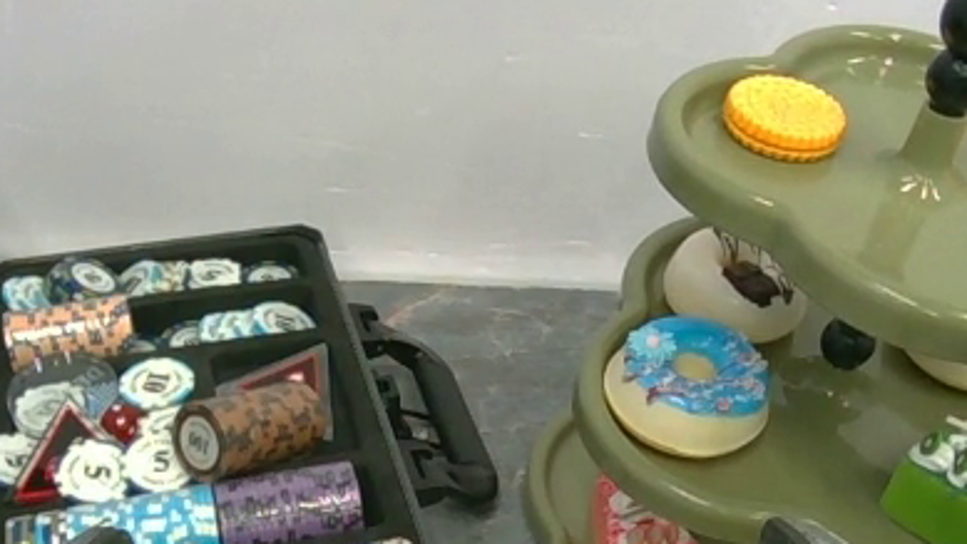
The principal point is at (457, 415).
Prompt: If the camera's axes are x right, y down, z forward, what are the coordinates of the green cake relative to the camera, in centimetres?
Response: (19.0, 3.1, 40.8)

Prompt: Determine the vector, in centimetres, from the camera's origin to the blue donut, with components along x right, y down, z forward.
Response: (8.6, -3.3, 45.3)

